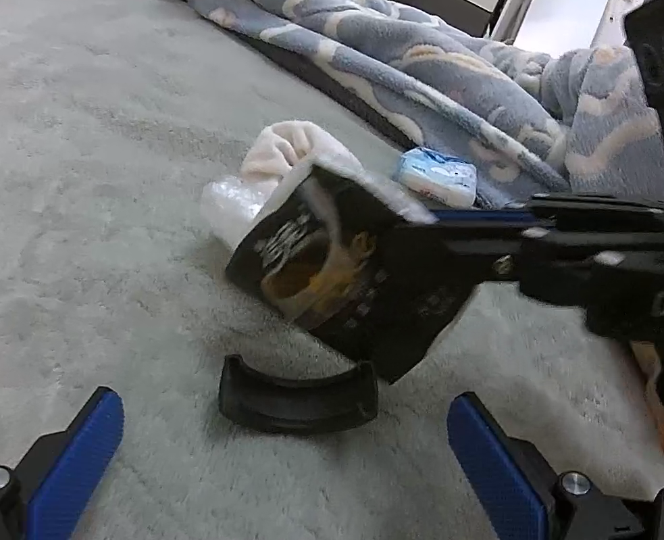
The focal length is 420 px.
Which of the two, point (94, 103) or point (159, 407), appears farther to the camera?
point (94, 103)

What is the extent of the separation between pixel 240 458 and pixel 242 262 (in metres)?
0.065

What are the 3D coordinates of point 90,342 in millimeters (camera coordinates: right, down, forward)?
(-87, 27, 131)

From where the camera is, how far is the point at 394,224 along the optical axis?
0.128m

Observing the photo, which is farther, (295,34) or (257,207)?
(295,34)

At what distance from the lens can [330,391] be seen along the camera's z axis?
139 millimetres

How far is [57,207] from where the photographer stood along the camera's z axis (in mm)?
169

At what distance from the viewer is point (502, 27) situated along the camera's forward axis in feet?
5.558

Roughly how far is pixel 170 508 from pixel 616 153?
344 millimetres

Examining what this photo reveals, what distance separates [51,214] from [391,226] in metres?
0.155

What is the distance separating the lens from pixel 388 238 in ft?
0.419

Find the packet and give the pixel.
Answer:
[286, 261]

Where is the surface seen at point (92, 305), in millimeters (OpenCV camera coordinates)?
(-92, 14, 141)

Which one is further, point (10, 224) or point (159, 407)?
point (10, 224)

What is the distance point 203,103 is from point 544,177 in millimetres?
283

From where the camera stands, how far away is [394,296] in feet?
0.442

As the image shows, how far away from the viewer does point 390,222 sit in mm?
128

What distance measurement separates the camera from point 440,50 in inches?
14.51
